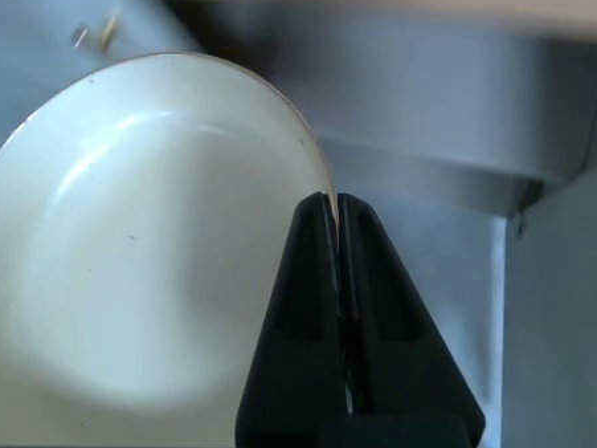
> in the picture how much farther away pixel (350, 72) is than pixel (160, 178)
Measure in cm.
41.2 cm.
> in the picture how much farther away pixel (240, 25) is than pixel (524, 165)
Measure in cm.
11.3 cm.
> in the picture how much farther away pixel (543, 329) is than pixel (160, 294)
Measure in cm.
33.0 cm.
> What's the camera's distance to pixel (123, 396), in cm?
16.3 cm.
